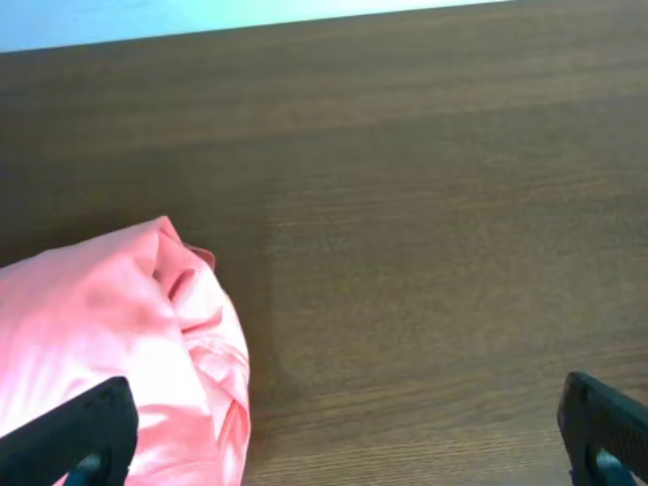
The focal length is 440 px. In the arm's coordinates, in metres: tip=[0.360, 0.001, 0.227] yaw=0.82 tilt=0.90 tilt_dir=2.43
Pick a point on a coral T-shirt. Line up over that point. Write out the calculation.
Coral T-shirt: pixel (95, 336)
Going straight down, the gripper lands at: (361, 433)
Error right in the picture ≈ -0.151 m
Error up in the picture ≈ 0.046 m
Picture right, in the arm's axes = (cos(yaw), sin(yaw)) = (cos(0.82), sin(0.82)) = (0.682, 0.731)
Picture up, in the arm's axes = (-sin(yaw), cos(yaw)) = (-0.731, 0.682)
Move = error right × picture right + error up × picture up = -0.151 × (0.682, 0.731) + 0.046 × (-0.731, 0.682) = (-0.137, -0.079) m
Target = tip + move = (0.360, 0.001) + (-0.137, -0.079) = (0.223, -0.078) m
Length of the move = √((-0.137)² + (-0.079)²) = 0.158 m
Lined up before the move (within 0.02 m)? 0.158 ≥ 0.02, so no
